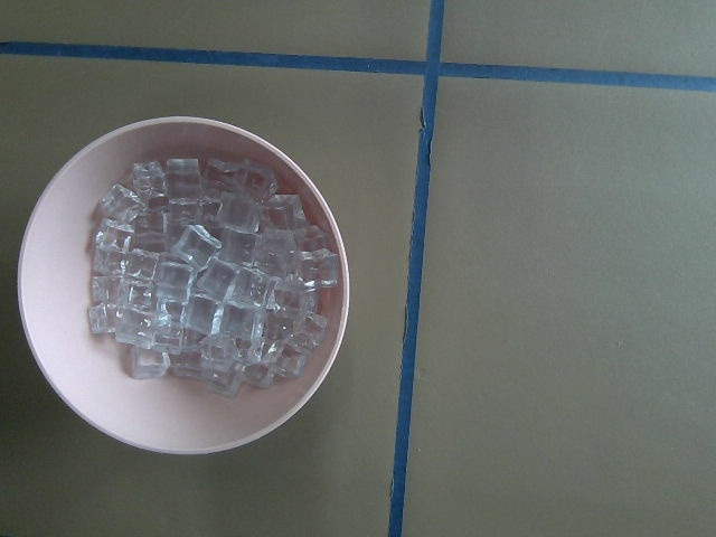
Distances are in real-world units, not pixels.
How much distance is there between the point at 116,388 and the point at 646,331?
38.5 centimetres

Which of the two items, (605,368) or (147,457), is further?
(147,457)

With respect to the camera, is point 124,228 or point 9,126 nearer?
point 124,228

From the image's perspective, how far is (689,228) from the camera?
0.383 meters

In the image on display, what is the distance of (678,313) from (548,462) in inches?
5.87

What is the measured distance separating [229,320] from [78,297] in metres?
0.107

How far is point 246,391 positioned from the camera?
1.212ft

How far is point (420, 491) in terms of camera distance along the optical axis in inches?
15.96

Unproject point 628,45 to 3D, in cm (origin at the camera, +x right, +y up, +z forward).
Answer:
(19.7, 16.3, 37.9)

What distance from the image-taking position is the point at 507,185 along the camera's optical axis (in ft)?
1.278

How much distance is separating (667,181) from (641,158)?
26 mm

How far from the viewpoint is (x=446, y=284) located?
396 mm

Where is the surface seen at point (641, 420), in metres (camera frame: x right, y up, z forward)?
(0.215, -0.117, 0.393)

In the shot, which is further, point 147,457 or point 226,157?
point 147,457

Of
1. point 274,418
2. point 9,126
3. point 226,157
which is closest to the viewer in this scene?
point 274,418

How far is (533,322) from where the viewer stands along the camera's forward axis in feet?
1.293

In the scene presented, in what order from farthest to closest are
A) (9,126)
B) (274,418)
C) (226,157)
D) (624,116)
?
1. (9,126)
2. (624,116)
3. (226,157)
4. (274,418)

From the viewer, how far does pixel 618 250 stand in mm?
387

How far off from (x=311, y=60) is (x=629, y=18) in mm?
236

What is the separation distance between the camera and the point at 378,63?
390mm

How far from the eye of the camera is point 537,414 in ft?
1.303

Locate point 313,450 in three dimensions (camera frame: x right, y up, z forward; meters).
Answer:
(-0.036, -0.145, 0.409)

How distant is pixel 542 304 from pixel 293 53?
10.59 inches
